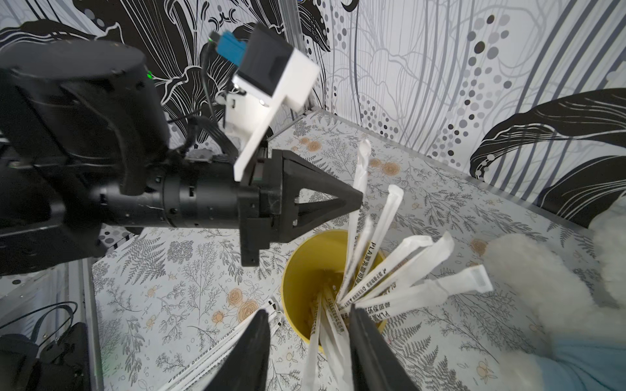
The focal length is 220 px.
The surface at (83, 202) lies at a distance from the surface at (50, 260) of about 0.044 m.
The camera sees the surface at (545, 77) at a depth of 0.315 m.
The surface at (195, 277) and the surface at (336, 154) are 0.414 m apart.
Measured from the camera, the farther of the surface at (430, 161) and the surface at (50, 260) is the surface at (430, 161).
